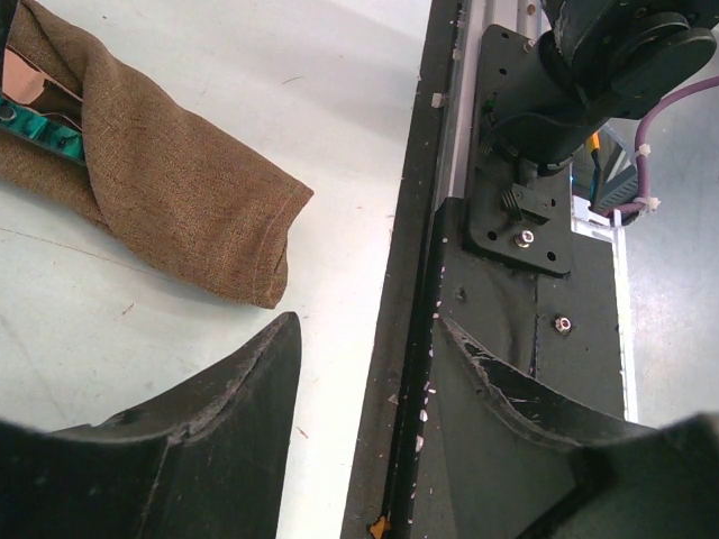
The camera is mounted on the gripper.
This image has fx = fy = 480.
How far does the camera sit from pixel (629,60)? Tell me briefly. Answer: Somewhere near 0.219 m.
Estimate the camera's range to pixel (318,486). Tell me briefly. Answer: 0.209 m or so.
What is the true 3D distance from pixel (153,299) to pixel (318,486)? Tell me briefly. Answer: They're about 0.112 m apart.
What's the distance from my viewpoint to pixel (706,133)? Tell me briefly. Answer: Roughly 0.403 m from the viewpoint.
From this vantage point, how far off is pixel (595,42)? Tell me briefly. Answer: It's 0.222 m away.
